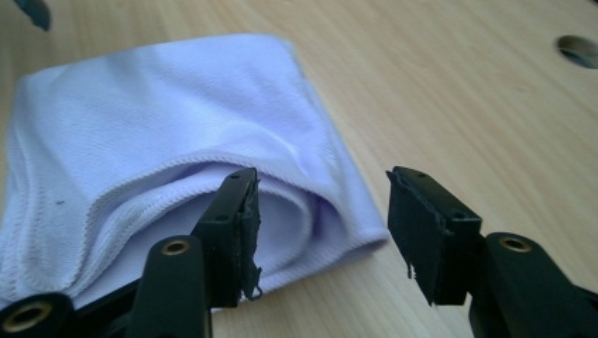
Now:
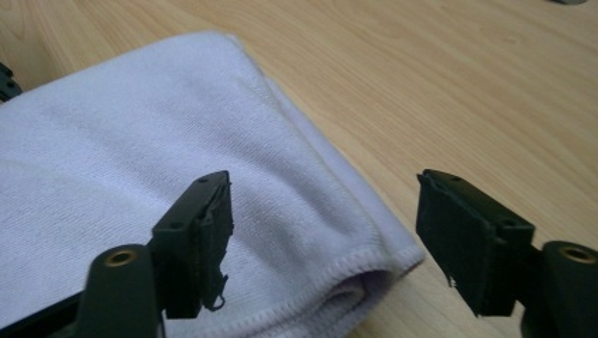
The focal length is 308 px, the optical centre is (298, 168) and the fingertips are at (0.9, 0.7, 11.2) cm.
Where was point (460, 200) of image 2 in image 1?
[419, 195]
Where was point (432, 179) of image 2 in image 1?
[399, 176]
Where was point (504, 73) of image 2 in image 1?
[506, 117]
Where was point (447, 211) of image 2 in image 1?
[410, 206]
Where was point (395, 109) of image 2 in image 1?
[404, 126]
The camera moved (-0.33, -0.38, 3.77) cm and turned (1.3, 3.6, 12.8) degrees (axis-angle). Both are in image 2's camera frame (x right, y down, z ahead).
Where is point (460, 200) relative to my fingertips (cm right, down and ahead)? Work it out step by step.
Same point in image 1: (419, 195)
Lens distortion: small
Without the rotation = (419, 195) rotated by (-1.3, -3.6, -12.8) degrees = (401, 177)
Shift in x = 401 - 460 = -59 px
Pixels from centre = 401 - 298 = 103 px
Depth = (focal length * move right - pixels from centre * move ahead) / shift = (308 * (-0.33) - 103 * 3.77) / (-59) = (-101.64 - 388.31) / (-59) = -489.95 / (-59) = 8.3 cm
Right of the camera = (x - centre x) * depth / focal length = (460 - 298) * 8.3 / 308 = 4.4 cm
Down from the camera = (y - centre y) * depth / focal length = (200 - 168) * 8.3 / 308 = 0.9 cm
Offset = (right, down, depth) - fingertips = (4.4, 0.9, 8.3) - (0.9, 0.7, 11.2) = (3.5, 0.2, -2.9) cm
Is that point where the fingertips would close? maybe
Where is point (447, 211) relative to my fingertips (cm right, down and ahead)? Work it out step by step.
Same point in image 1: (410, 206)
Lens distortion: small
Without the rotation = (410, 206) rotated by (-1.3, -3.6, -12.8) degrees = (395, 189)
Shift in x = 395 - 447 = -52 px
Pixels from centre = 395 - 298 = 97 px
Depth = (focal length * move right - pixels from centre * move ahead) / shift = (308 * (-0.33) - 97 * 3.77) / (-52) = (-101.64 - 365.69) / (-52) = -467.33 / (-52) = 9.0 cm
Right of the camera = (x - centre x) * depth / focal length = (447 - 298) * 9.0 / 308 = 4.4 cm
Down from the camera = (y - centre y) * depth / focal length = (211 - 168) * 9.0 / 308 = 1.3 cm
Offset = (right, down, depth) - fingertips = (4.4, 1.3, 9.0) - (0.9, 0.7, 11.2) = (3.5, 0.6, -2.2) cm
Is that point where the fingertips would close? maybe
